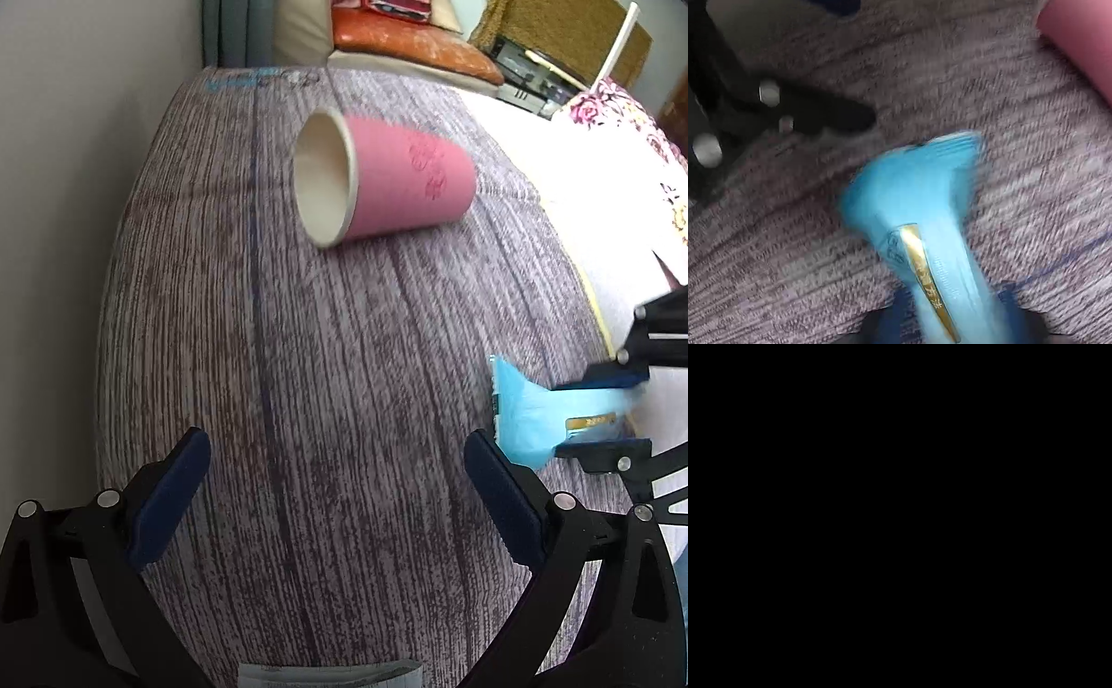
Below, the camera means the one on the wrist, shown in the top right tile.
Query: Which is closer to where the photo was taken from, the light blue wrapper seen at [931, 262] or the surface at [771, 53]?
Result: light blue wrapper seen at [931, 262]
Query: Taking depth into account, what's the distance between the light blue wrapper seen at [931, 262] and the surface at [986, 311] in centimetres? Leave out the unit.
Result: 2.3
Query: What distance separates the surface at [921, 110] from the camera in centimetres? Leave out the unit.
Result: 14.3
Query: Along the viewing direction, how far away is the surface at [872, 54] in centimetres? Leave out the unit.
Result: 15.9
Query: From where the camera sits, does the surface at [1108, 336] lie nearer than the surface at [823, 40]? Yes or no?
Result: Yes.
